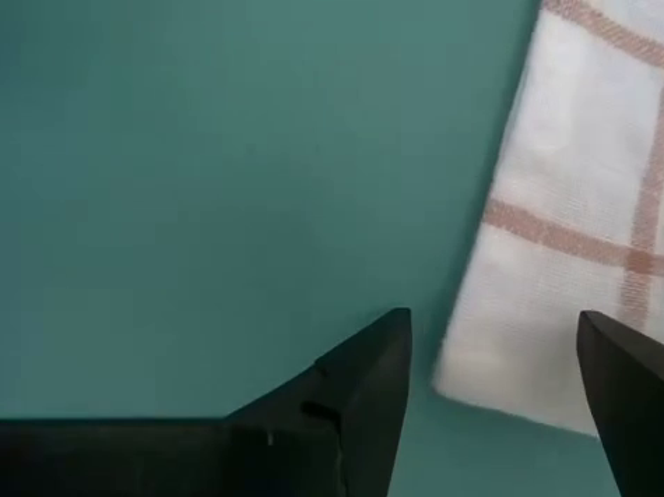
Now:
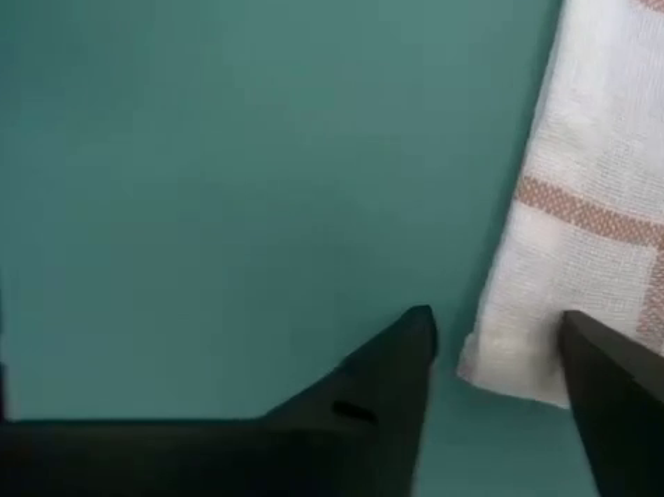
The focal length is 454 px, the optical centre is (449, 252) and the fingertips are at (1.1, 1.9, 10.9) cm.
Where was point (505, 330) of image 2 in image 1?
[476, 342]
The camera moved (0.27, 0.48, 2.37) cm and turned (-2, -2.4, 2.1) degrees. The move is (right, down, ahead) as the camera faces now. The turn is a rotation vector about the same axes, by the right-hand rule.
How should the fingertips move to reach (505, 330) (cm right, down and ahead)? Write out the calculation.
In image 1: (476, 342)
Lens distortion: small
Corrected for the turn = (476, 342) rotated by (2, 2.4, -2.1) degrees = (498, 325)
Parallax in x = 498 − 505 = -7 px, too small to triangulate
Depth by eye ≈ 11.1 cm
Right of the camera = (x − centre x) × depth ÷ focal length = (505 − 449) × 11.1 ÷ 454 = 1.4 cm
Down from the camera = (y − centre y) × depth ÷ focal length = (330 − 252) × 11.1 ÷ 454 = 1.9 cm
Offset = (right, down, depth) − fingertips = (1.4, 1.9, 11.1) − (1.1, 1.9, 10.9) = (0.3, 0.0, 0.2) cm
Between the fingers? yes
